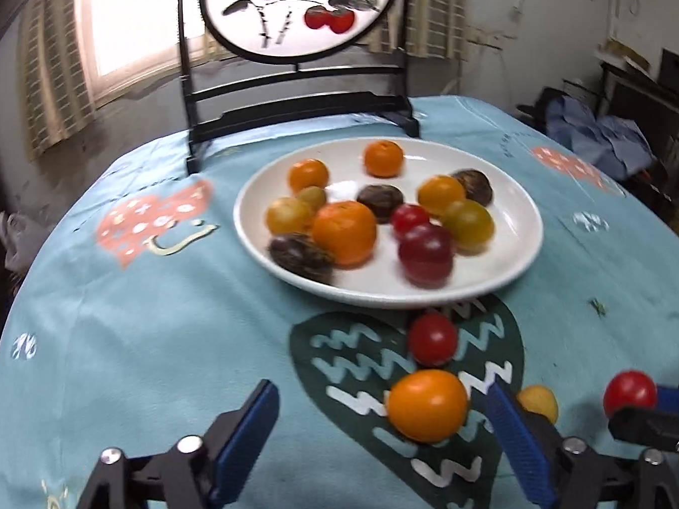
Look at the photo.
A grasp on the round orange tomato at (x=427, y=405) requires a jaw opening of about 1.5 in.
Out of the shallow white ceramic plate at (x=522, y=222) and the round orange tomato at (x=427, y=405), the one further from the camera is the shallow white ceramic plate.
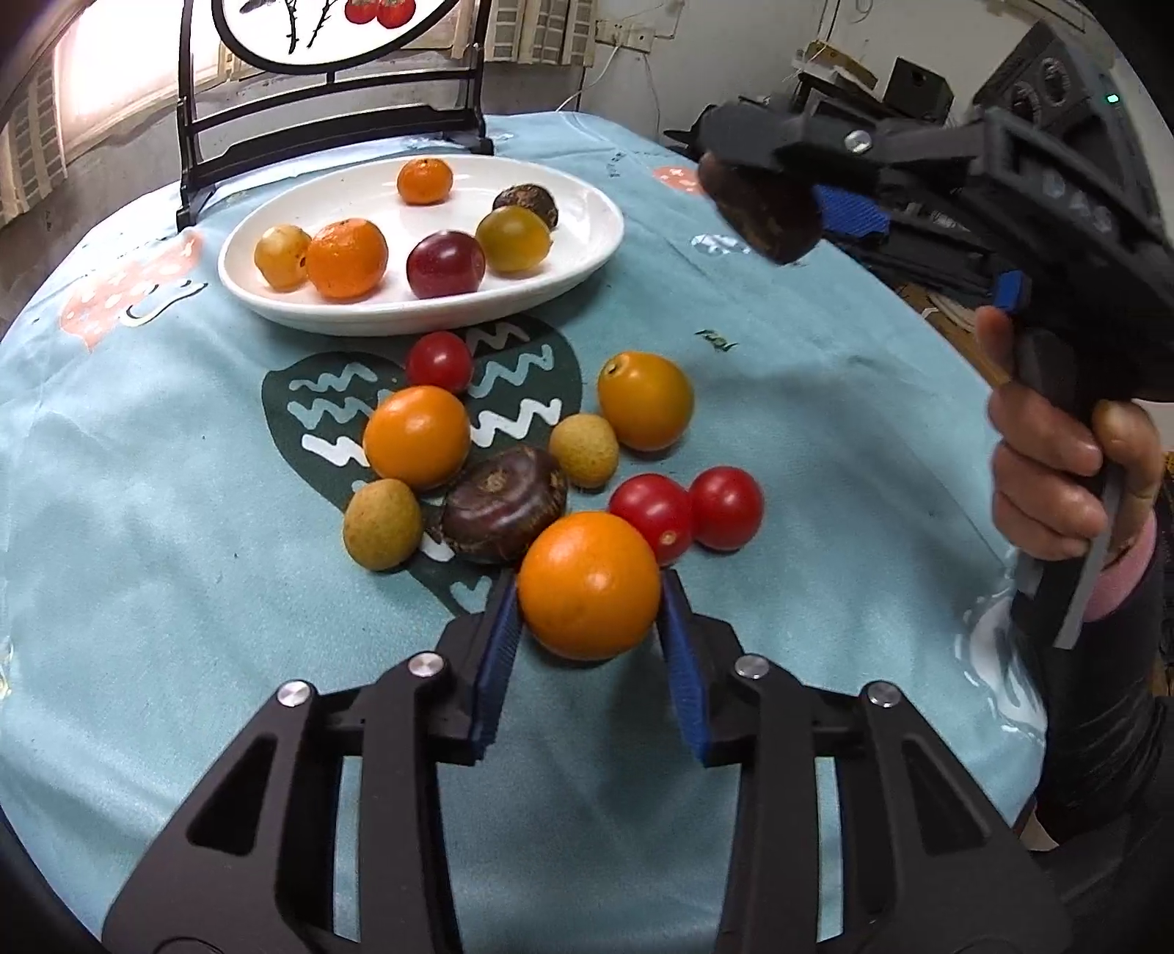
A grasp on the yellow-orange fruit at (x=644, y=400) requires a jaw opening of about 1.4 in.
Out of the large orange at (x=588, y=585) and the yellow-orange fruit at (x=644, y=400), the one further from the camera is the yellow-orange fruit.
